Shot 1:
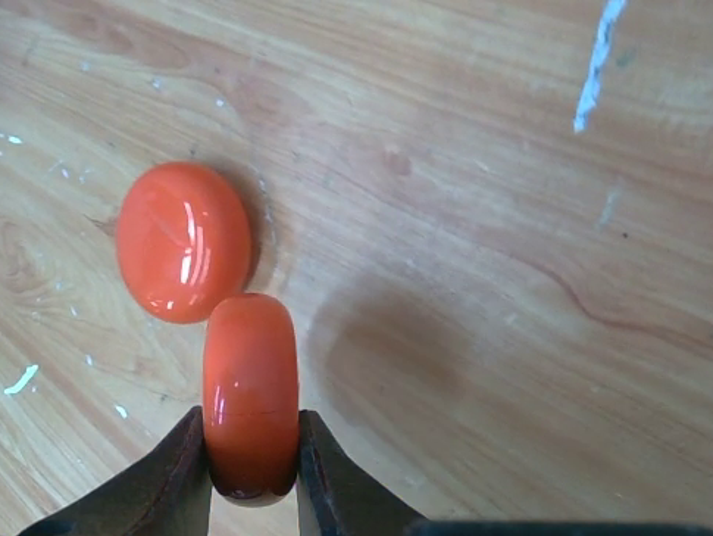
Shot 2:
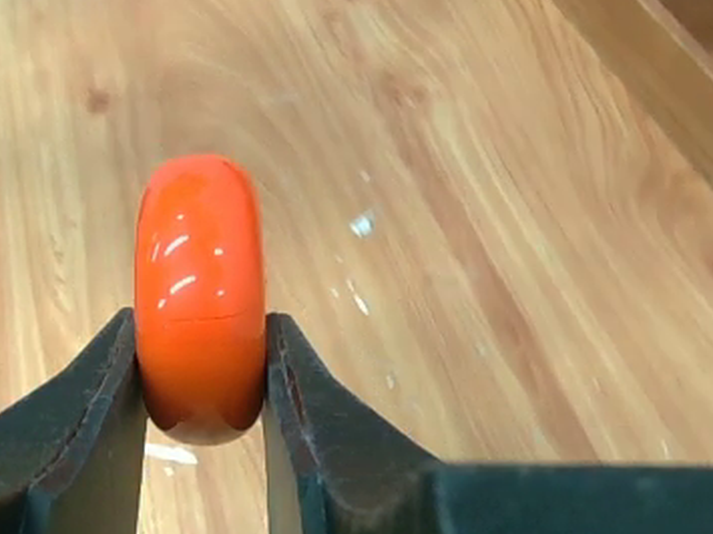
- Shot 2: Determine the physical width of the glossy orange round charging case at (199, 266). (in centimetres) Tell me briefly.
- Best guess: 1.9 centimeters.
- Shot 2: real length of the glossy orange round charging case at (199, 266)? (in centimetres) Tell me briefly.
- Looks like 4.4 centimeters.
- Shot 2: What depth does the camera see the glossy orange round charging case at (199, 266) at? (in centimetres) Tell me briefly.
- Estimated at 11.6 centimeters.
